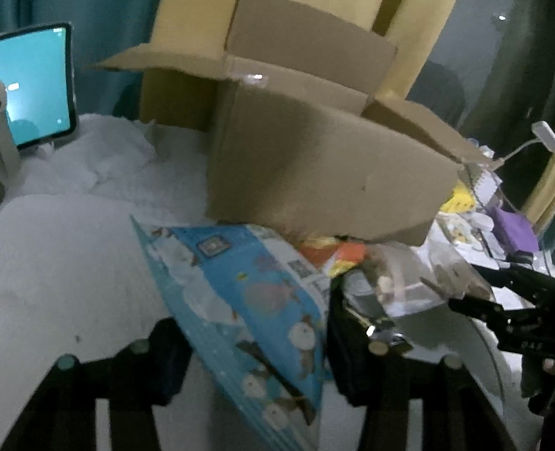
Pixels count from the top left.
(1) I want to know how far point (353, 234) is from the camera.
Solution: 0.250 metres.
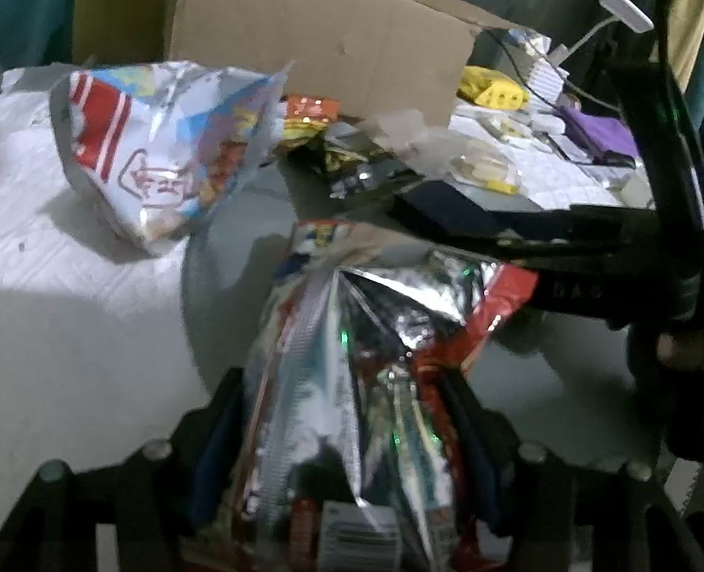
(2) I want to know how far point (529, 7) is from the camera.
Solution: 0.689 metres.
